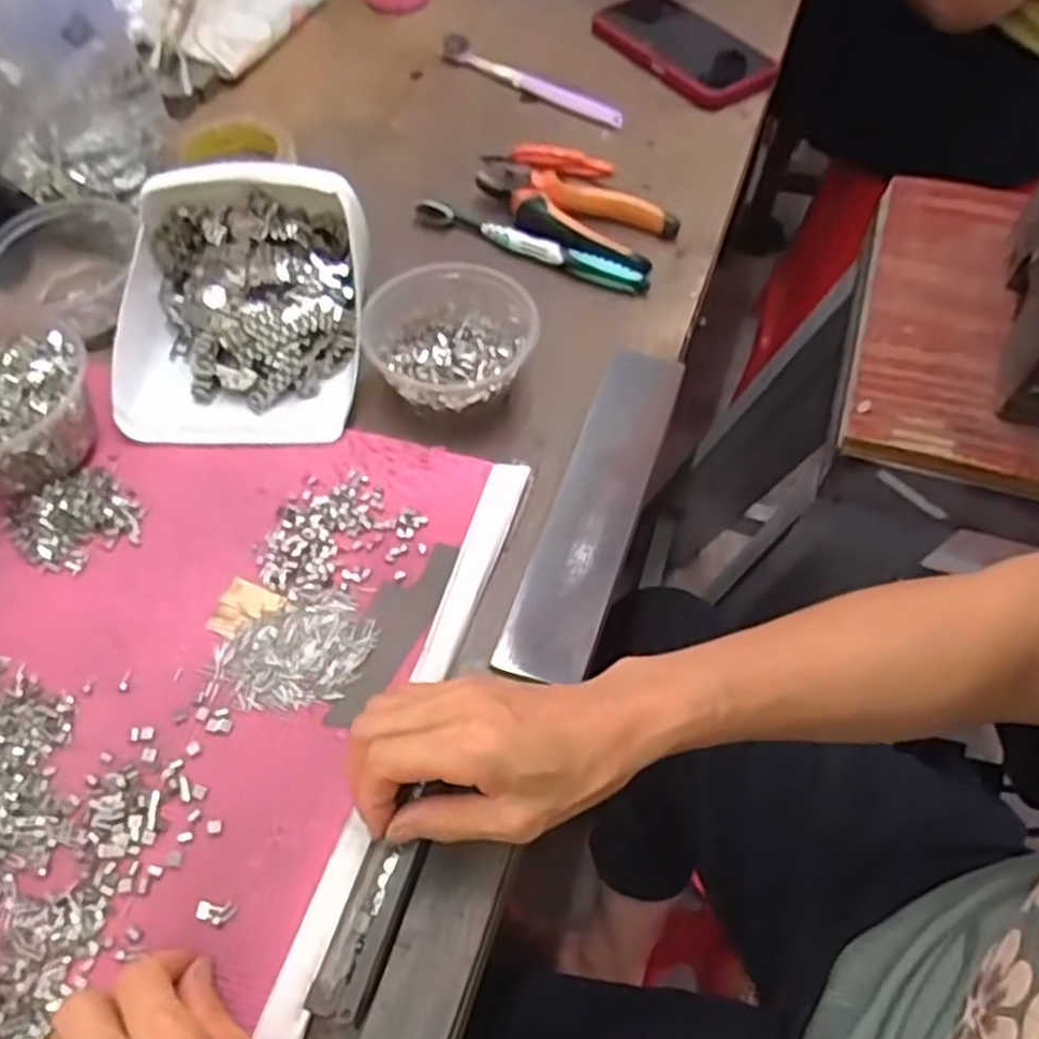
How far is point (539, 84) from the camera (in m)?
0.696
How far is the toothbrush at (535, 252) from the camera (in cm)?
59.7
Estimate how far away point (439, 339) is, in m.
0.500
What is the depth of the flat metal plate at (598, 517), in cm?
48.9
